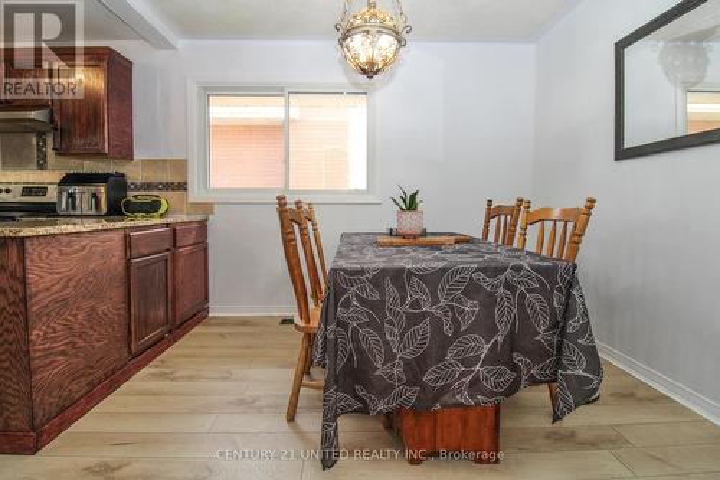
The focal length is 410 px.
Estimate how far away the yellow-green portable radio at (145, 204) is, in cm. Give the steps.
Edges: (121, 205), (169, 205)
Actual size ≈ 38.0 cm
Size in pixels = 169 - 121 = 48 px
Distance from the camera = focal length · actual size / size in pixels = 410 · 38.0 / 48 = 324.6 cm
